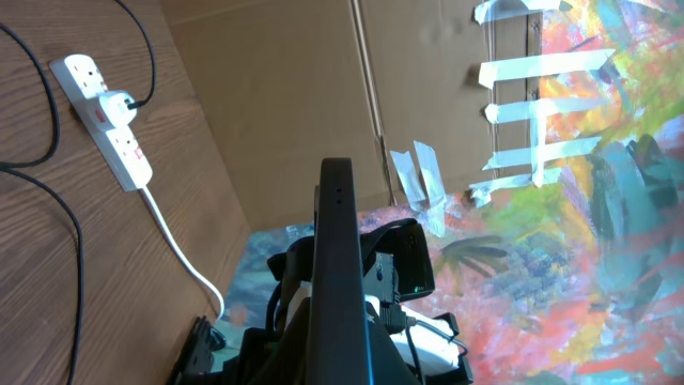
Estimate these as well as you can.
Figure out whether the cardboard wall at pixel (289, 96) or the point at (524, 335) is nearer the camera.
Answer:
the cardboard wall at pixel (289, 96)
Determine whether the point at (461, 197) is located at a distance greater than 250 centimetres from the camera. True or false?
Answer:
false
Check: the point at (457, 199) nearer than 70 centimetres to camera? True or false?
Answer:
false
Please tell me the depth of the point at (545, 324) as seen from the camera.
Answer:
approx. 127.9 centimetres
